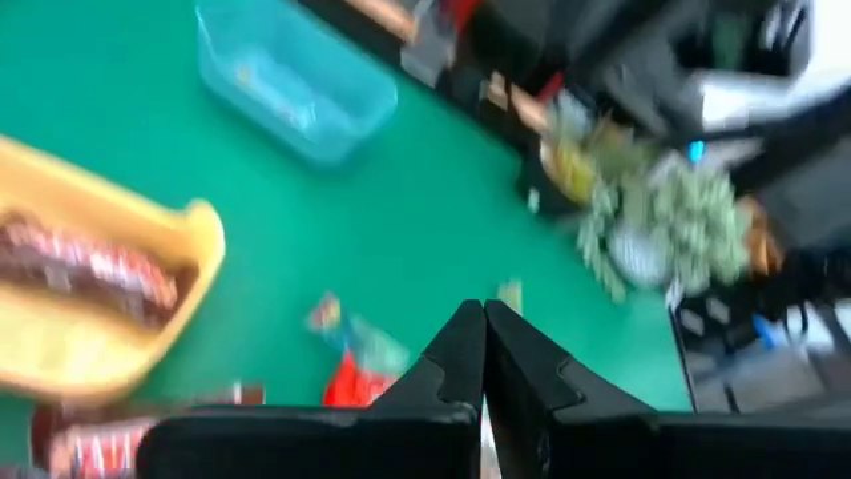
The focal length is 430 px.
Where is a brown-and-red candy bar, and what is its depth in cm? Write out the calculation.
Pixel: (96, 270)
Edges: (78, 296), (97, 240)
Span in the image = √((97 − 78)² + (296 − 240)²) = 59 px
Real span ≈ 2.9 cm
Depth = focal length × real span / span in the image = 430 × 2.9 / 59 = 21.1 cm
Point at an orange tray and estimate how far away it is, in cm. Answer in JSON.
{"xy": [77, 354], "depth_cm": 21.2}
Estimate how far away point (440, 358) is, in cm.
7.1
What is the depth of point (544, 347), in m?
0.075
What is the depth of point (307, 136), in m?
0.338
